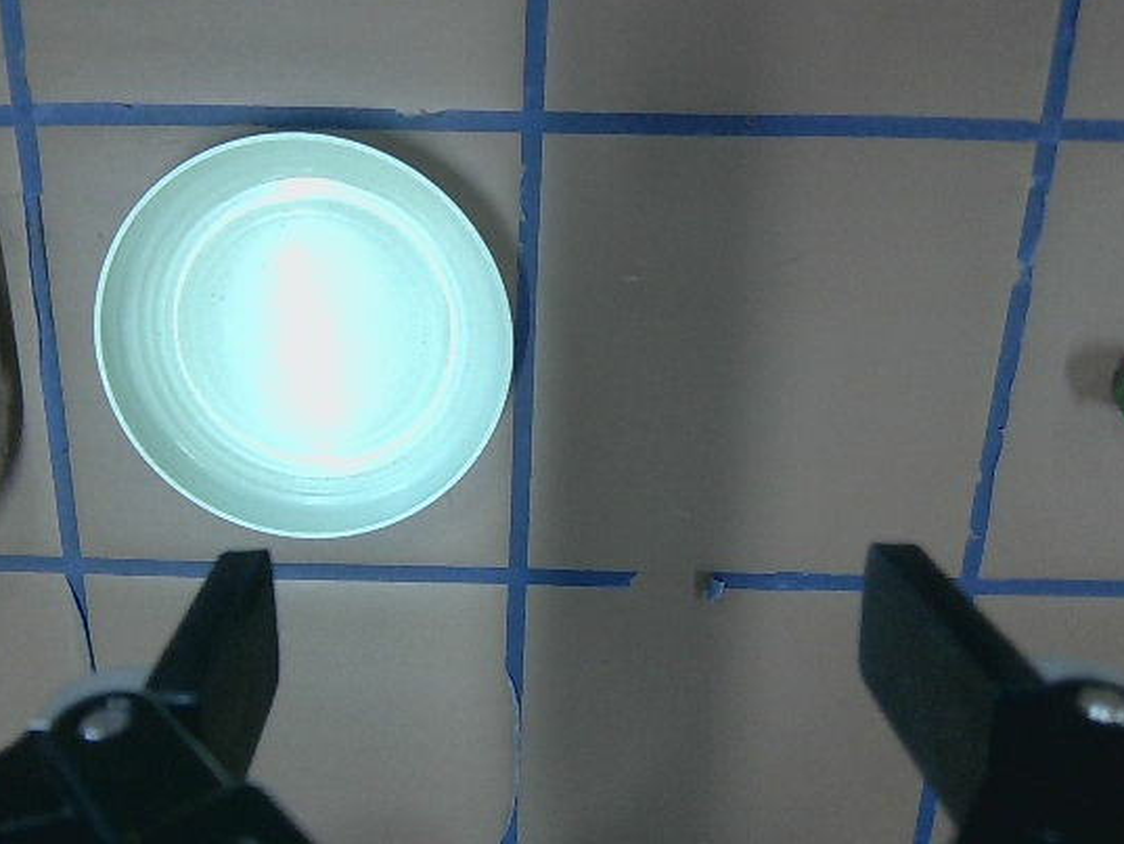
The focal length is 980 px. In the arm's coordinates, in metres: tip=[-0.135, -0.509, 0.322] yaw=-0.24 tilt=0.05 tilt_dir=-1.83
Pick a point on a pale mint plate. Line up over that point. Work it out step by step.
Pale mint plate: pixel (304, 319)
Spot straight below the gripper: (535, 248)
Error right in the image ≈ -0.112 m
Error up in the image ≈ -0.031 m
Image right, in the arm's axes = (cos(yaw), sin(yaw)) = (cos(-0.24), sin(-0.24)) = (0.971, -0.238)
Image up, in the arm's axes = (-sin(yaw), cos(yaw)) = (0.238, 0.971)
Move = error right × image right + error up × image up = -0.112 × (0.971, -0.238) + (-0.031) × (0.238, 0.971) = (-0.116, -0.003) m
New position = tip + move = (-0.135, -0.509) + (-0.116, -0.003) = (-0.251, -0.512) m
Distance to move = √((-0.116)² + (-0.003)²) = 0.116 m
Lined up to begin with (within 0.02 m)? 0.116 ≥ 0.02, so no
